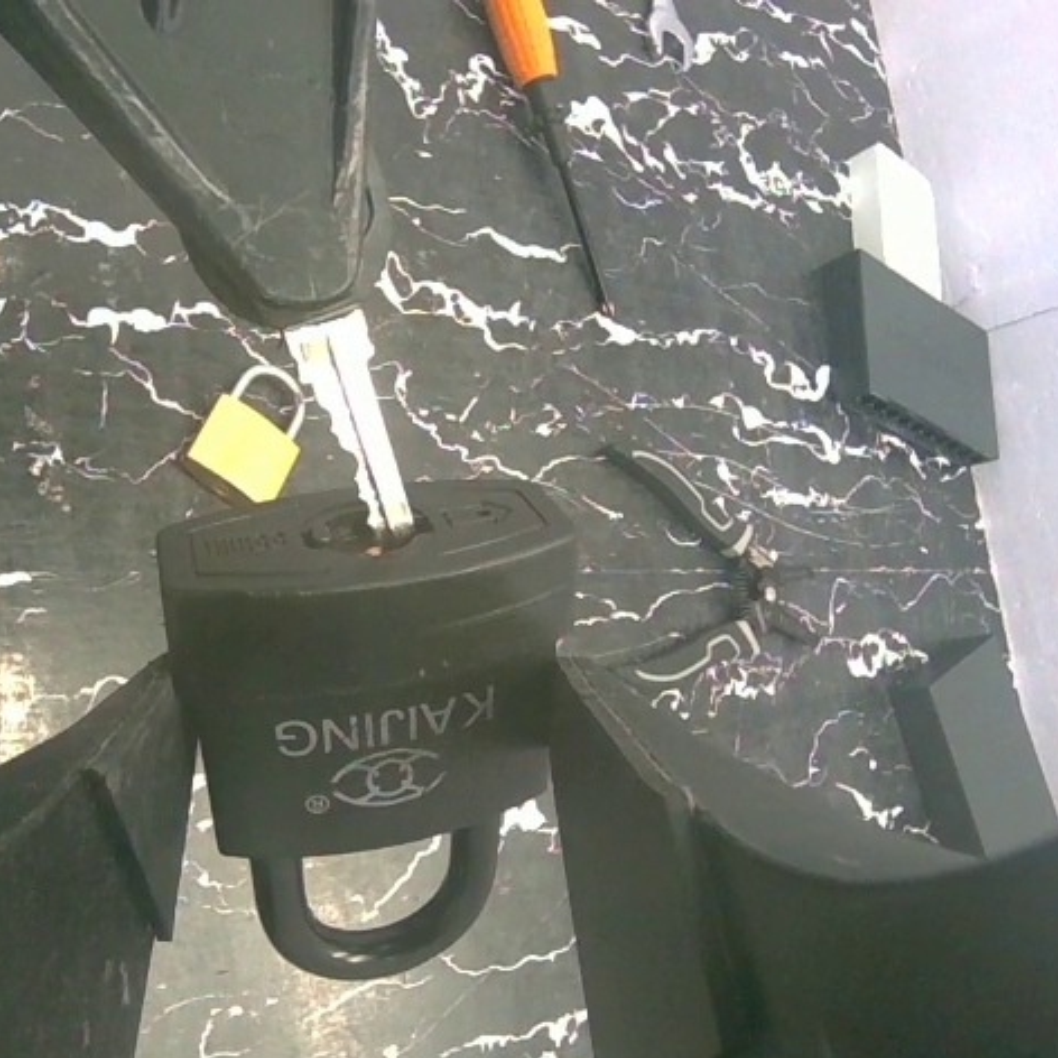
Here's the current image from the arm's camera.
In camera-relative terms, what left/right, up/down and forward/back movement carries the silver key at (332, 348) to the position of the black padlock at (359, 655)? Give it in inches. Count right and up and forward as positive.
0.1, -1.5, 0.0
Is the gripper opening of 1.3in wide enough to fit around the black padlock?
no
